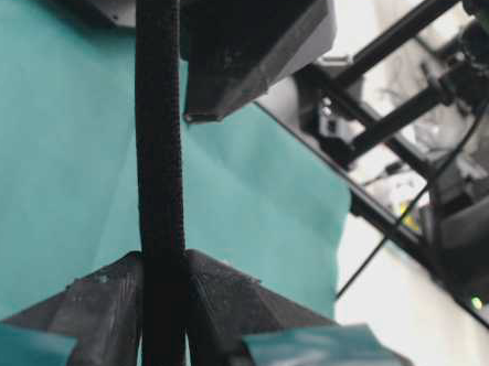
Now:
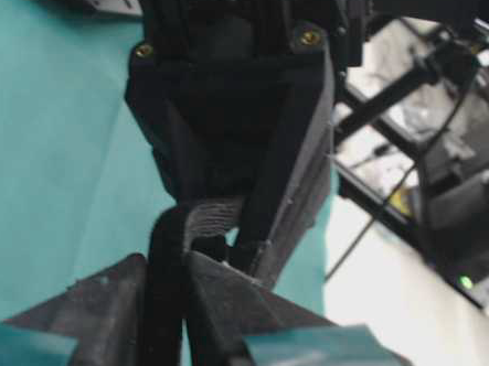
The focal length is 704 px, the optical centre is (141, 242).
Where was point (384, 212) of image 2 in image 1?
[397, 231]
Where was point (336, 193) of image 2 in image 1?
[348, 210]
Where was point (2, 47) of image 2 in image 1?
[21, 60]
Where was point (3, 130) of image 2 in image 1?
[21, 142]
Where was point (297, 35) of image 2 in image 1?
moved
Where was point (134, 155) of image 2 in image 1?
hidden
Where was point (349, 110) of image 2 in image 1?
[362, 128]
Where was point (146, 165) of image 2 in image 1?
hidden
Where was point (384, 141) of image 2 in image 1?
[396, 159]
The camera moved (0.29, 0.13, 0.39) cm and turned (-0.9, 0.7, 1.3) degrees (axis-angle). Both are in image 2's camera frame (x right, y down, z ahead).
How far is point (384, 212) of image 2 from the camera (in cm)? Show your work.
Match in image 1: (397, 231)
Lens distortion: small
Corrected for the turn = (397, 231) rotated by (0.9, -0.7, -1.3) degrees = (387, 214)
Shift in x = 387 − 384 = 3 px, too small to triangulate
Depth by eye ≈ 71.3 cm
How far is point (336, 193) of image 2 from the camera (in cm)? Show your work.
Match in image 1: (348, 210)
Lens distortion: small
Corrected for the turn = (348, 210) rotated by (0.9, -0.7, -1.3) degrees = (338, 194)
Shift in x = 338 − 336 = 2 px, too small to triangulate
Depth by eye ≈ 68.5 cm
